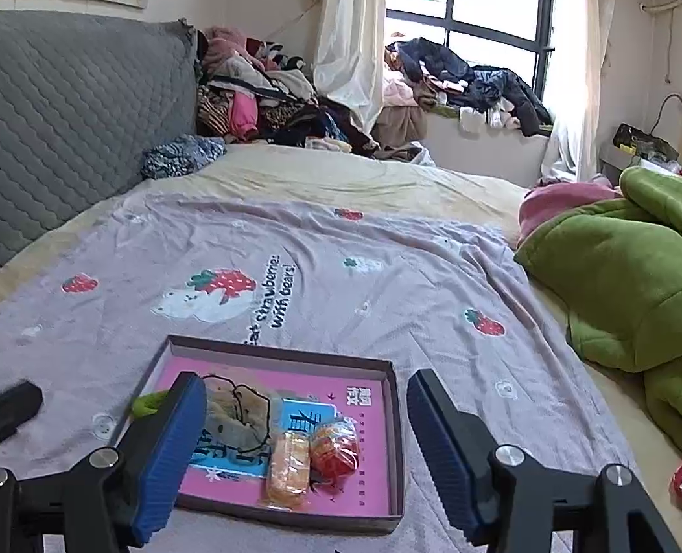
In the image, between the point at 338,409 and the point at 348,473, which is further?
the point at 338,409

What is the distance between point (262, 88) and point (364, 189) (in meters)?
0.98

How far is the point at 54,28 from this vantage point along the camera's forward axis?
2.405ft

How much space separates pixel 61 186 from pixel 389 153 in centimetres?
192.3

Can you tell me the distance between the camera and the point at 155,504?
70mm

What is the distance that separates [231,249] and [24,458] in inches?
21.61

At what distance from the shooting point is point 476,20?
9.058 ft

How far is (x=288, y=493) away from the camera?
330mm

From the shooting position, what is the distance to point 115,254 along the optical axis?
2.264 feet

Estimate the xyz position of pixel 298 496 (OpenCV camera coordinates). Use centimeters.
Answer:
(-3.6, 20.7, 33.1)

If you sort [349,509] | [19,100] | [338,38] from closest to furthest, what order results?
[349,509]
[19,100]
[338,38]

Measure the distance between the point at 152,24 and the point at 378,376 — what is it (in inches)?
69.02

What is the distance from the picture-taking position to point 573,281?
688mm

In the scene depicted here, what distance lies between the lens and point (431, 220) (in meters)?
1.05

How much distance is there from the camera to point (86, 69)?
88.0cm

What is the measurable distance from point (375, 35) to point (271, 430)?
97.90 inches

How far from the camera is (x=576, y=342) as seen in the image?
60.1cm

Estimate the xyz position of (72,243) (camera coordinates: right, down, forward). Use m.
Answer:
(-0.569, -0.072, 0.709)

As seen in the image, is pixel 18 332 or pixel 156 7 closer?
pixel 18 332

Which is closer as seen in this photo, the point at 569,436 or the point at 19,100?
the point at 569,436

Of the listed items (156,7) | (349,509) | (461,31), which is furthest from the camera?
(461,31)

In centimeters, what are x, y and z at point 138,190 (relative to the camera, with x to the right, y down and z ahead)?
(-63.8, -27.4, 112.6)

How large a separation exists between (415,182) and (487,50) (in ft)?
7.86
